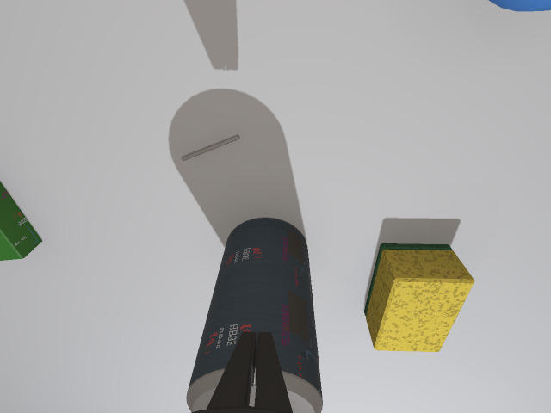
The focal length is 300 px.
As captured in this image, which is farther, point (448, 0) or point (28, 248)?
point (28, 248)

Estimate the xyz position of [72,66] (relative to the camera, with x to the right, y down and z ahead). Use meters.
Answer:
(-0.119, -0.082, 0.174)

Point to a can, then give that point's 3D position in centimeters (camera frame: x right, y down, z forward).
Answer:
(262, 303), at (-0.7, 5.1, 15.6)

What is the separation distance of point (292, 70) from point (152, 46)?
0.261ft

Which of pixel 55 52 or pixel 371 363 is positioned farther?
pixel 371 363

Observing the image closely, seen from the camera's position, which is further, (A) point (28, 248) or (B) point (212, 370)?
(A) point (28, 248)

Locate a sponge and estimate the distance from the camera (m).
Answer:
(415, 296), 0.213 m

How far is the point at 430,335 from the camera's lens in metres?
0.236

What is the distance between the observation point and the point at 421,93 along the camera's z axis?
0.177m

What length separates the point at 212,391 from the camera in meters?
0.130

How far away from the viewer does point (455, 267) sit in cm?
21.5

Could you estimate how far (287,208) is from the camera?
0.733ft

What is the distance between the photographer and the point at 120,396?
15.20 inches

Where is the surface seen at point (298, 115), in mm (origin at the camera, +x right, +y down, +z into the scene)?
(14, -57, 186)

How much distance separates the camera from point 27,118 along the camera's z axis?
192 mm

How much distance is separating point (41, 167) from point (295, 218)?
185 mm

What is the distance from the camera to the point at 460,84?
0.174m

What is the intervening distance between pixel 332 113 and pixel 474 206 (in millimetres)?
128

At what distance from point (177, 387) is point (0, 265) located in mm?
237
